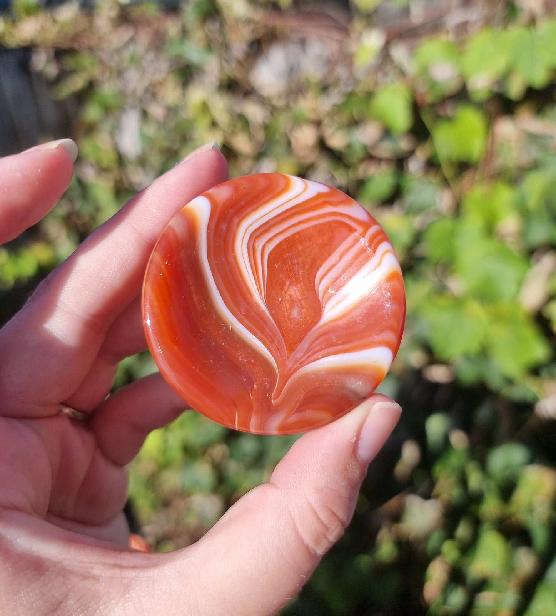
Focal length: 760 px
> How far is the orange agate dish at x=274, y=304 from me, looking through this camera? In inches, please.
Depth: 6 inches.
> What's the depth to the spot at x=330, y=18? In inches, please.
About 9 inches.
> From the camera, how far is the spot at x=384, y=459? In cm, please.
22 centimetres or so.
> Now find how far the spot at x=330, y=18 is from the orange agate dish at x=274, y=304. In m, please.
The distance is about 0.11 metres.
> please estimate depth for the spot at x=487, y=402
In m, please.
0.21 metres, roughly.
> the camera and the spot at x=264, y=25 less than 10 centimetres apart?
No
